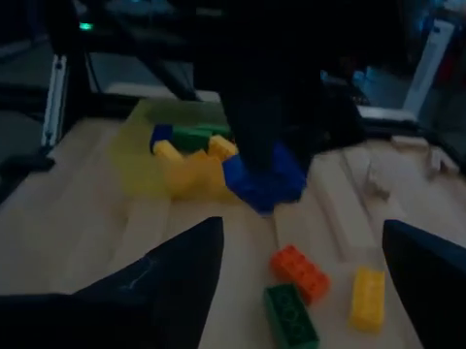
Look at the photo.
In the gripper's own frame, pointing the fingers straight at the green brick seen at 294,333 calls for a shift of 0.005 m to the right and 0.172 m down.
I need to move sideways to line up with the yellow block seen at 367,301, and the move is 0.080 m to the right.
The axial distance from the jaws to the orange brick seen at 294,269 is 0.185 m.
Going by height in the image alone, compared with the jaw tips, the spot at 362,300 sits lower.
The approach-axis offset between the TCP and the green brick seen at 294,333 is 0.116 m.
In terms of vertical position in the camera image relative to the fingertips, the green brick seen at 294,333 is further down.
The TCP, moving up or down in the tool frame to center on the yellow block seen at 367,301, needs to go 0.175 m down.
